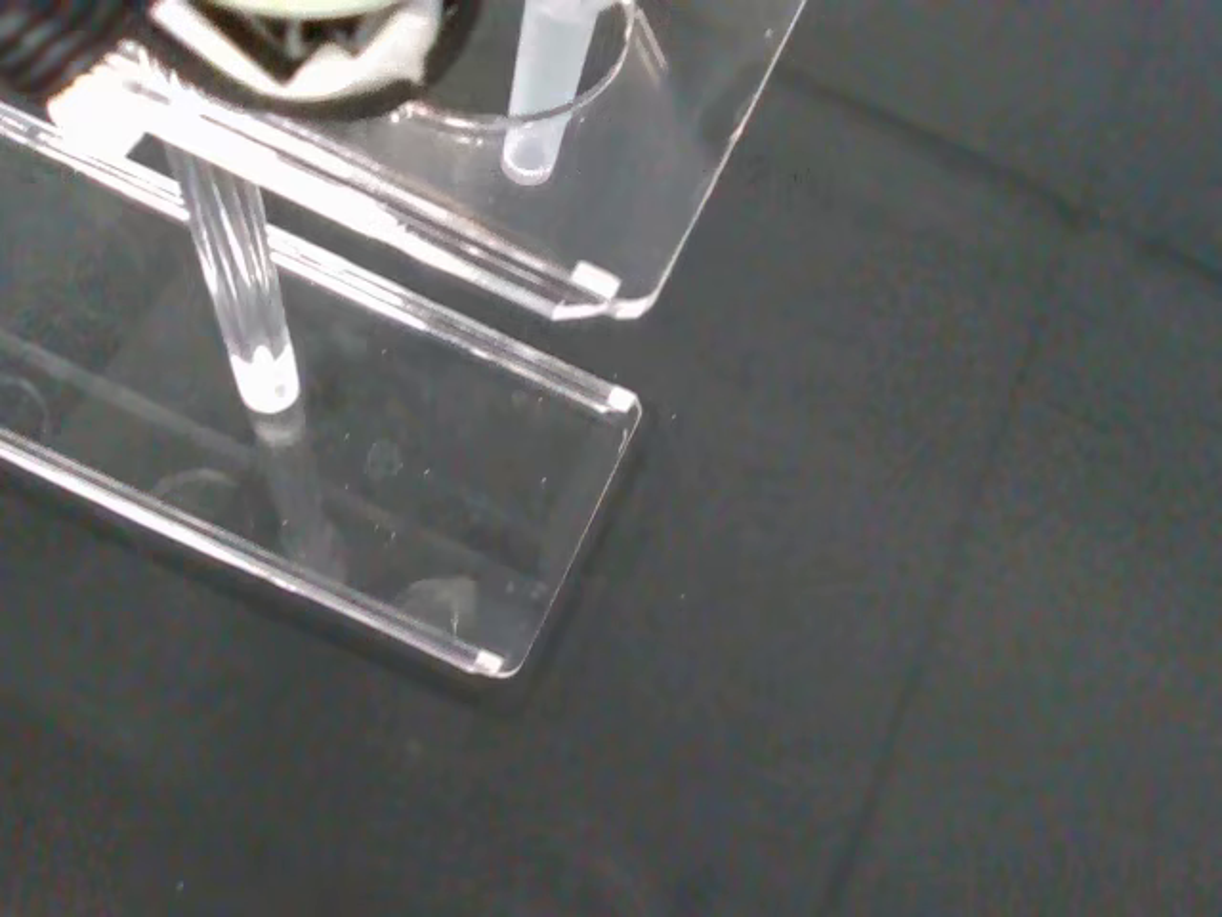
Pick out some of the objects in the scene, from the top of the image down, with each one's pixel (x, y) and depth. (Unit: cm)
- translucent plastic tube: [556, 35]; 17.2 cm
- translucent plastic tube: [226, 213]; 25.0 cm
- clear acrylic rack: [214, 379]; 34.2 cm

